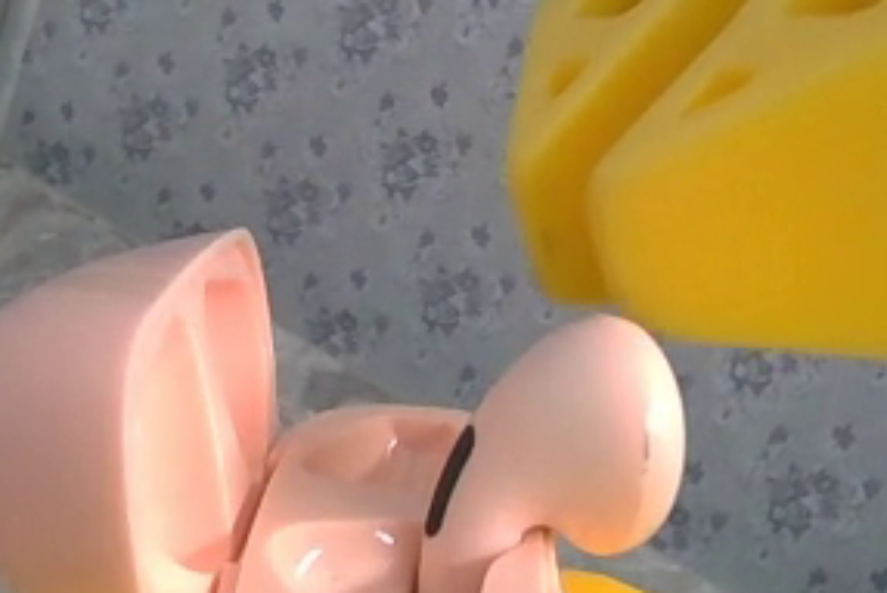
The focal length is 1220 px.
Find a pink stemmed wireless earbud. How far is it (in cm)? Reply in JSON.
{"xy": [572, 448], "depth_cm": 6.4}
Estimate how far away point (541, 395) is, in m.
0.066
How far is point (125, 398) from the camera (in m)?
0.059
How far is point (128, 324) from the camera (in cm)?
6.1
